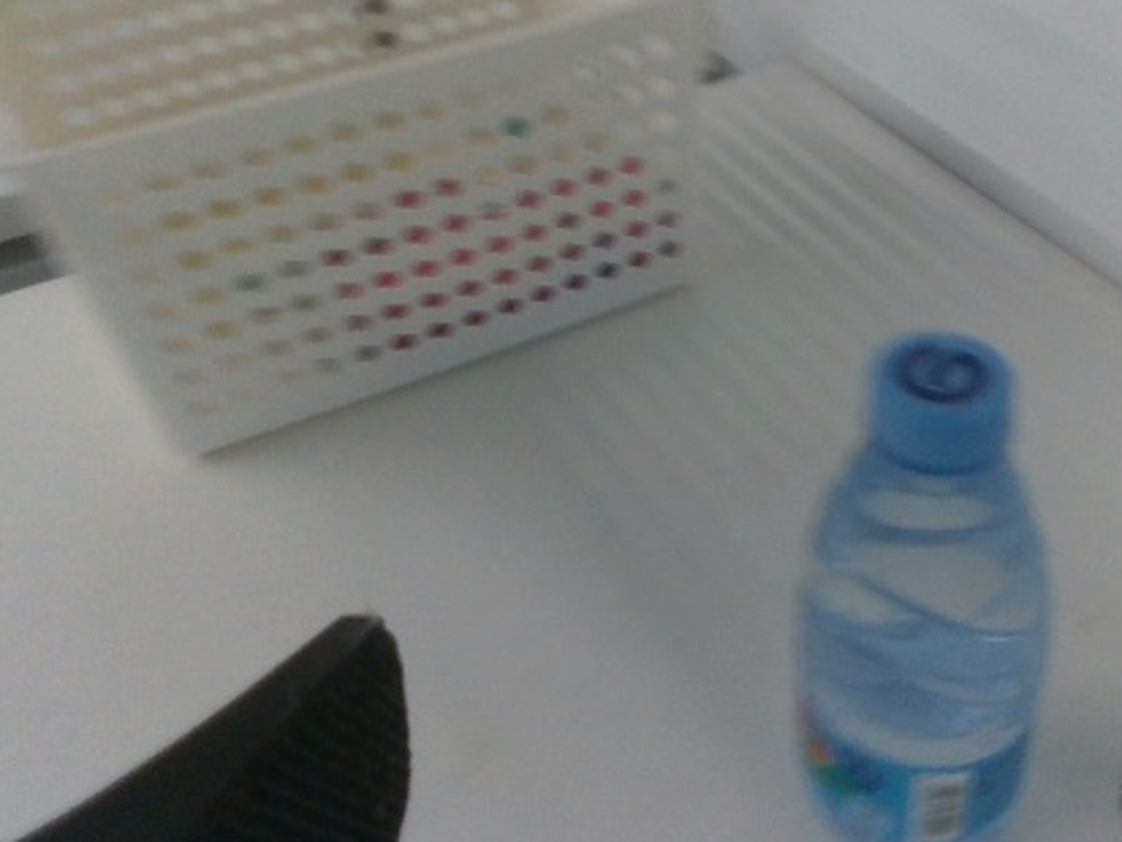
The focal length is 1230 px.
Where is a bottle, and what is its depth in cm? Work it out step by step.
Position in the image: (925, 615)
Endpoints: (802, 594), (1050, 594)
Size in pixels = 1050 − 802 = 248 px
True size ≈ 6.3 cm
Depth = focal length × true size ÷ size in pixels = 1230 × 6.3 ÷ 248 = 31.2 cm
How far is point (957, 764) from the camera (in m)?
0.317
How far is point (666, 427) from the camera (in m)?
0.510
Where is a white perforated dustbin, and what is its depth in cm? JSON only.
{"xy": [359, 156], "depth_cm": 43.1}
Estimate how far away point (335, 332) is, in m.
0.479
